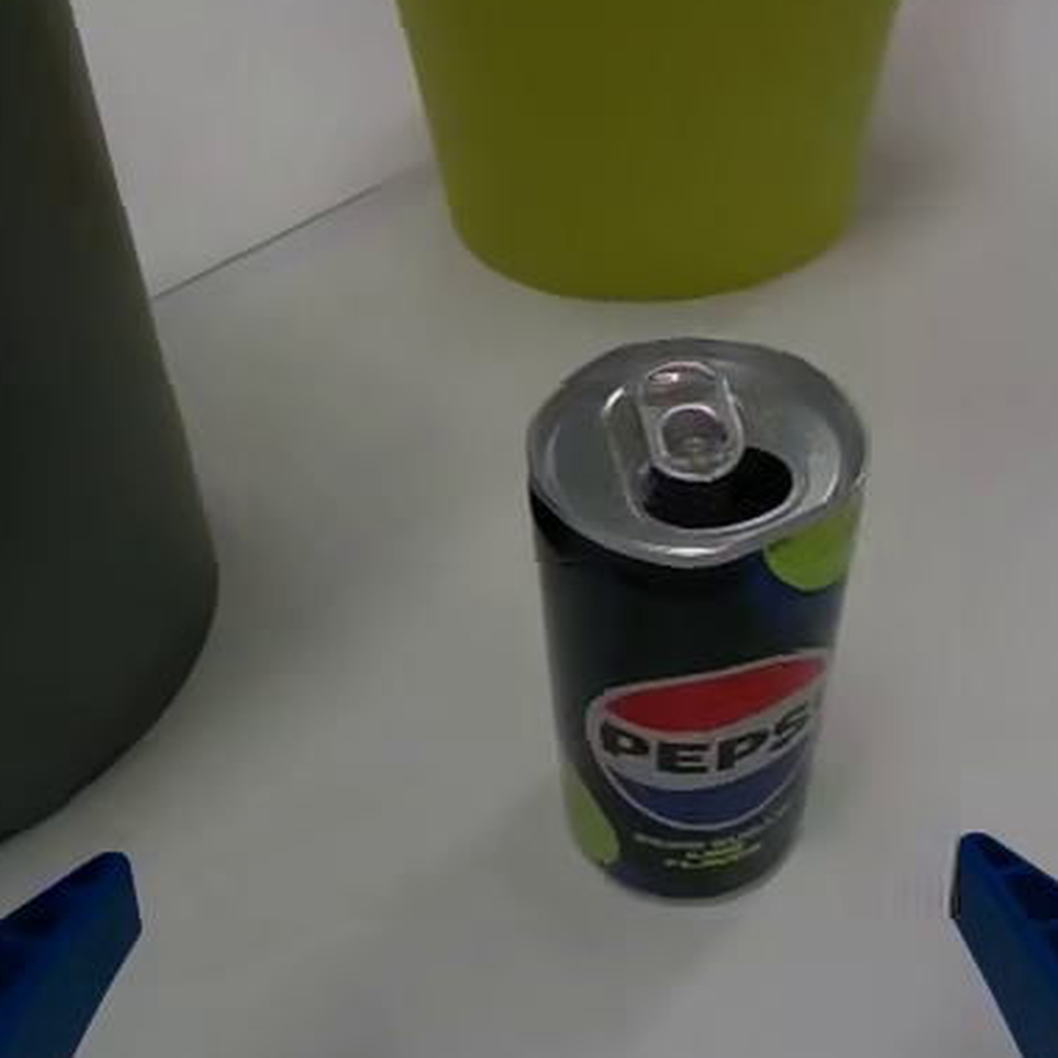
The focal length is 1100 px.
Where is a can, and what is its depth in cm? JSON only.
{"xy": [691, 547], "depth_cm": 15.7}
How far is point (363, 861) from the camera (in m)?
0.242
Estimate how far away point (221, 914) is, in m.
0.236
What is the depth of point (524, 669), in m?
0.275
